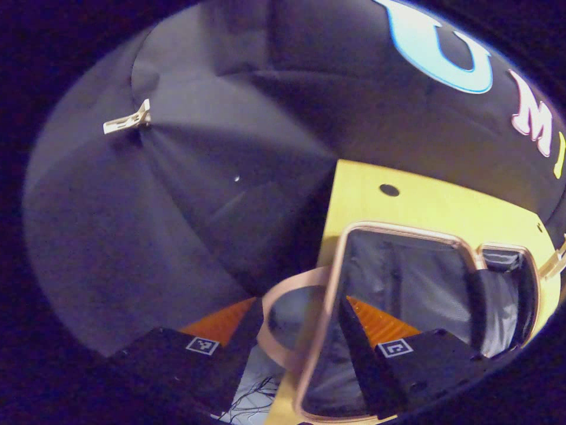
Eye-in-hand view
Ranking the point at [367, 327] and the point at [344, 77] by depth, the farther comes out as the point at [344, 77].
The distance between the lens and the point at [429, 214] is 33.7cm.
Looking at the point at [173, 147] and the point at [439, 307], the one further back is the point at [173, 147].
The point at [201, 108] is at a depth of 33.3cm.
The point at [298, 84] is at a depth of 34.6cm.
